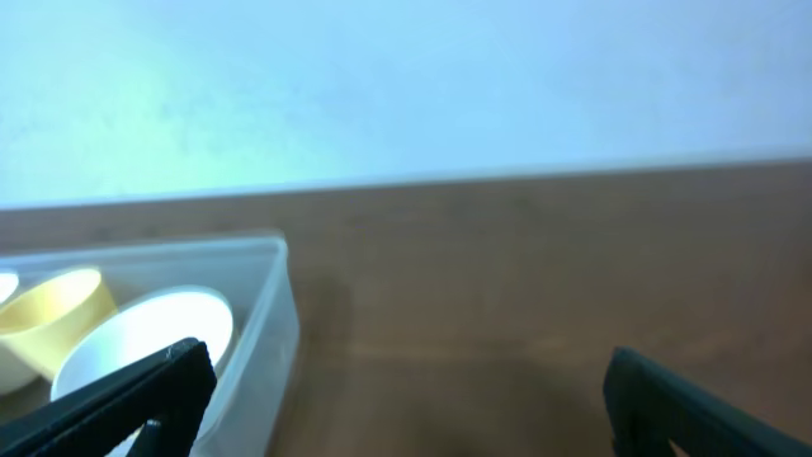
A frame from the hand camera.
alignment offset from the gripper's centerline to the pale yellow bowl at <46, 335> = 0.258m left, 0.123m down
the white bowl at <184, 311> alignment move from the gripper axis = 0.182m left, 0.133m down
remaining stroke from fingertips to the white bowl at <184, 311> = 0.206m
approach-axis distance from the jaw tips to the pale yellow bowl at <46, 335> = 0.162m
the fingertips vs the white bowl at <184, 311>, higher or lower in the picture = lower
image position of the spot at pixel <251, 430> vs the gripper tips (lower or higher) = lower
